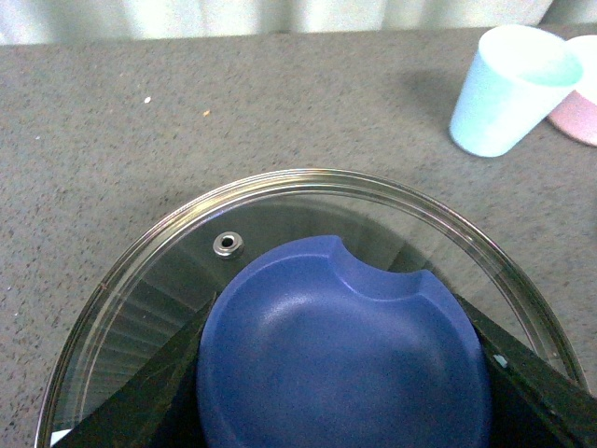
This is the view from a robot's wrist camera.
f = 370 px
(1) I need to know: is the spot at (x=456, y=347) over 100 millimetres from the camera? Return a boolean.
Solution: false
(2) How much distance separates the camera from the spot at (x=170, y=393)? No need to be exact. Don't use digits.
Solution: sixty-four millimetres
(3) What's the distance to the spot at (x=298, y=72) from the camera position? No need to be exact. Don't use digits.
Solution: three hundred seventy-six millimetres
(4) The spot at (x=77, y=98) and the spot at (x=344, y=82): distance? No need to be exact. Don't use digits.
Solution: two hundred fifty-one millimetres
(5) Which of the spot at (x=140, y=273) and the spot at (x=212, y=29) is the camera farther from?
Solution: the spot at (x=212, y=29)
(6) What's the distance from my viewpoint to the spot at (x=344, y=82)? No need to be exact. Don't use digits.
Solution: three hundred seventy-two millimetres
(7) What's the depth of the spot at (x=77, y=98) in this frame? No need to be exact. Don't use digits.
Solution: three hundred thirty-four millimetres
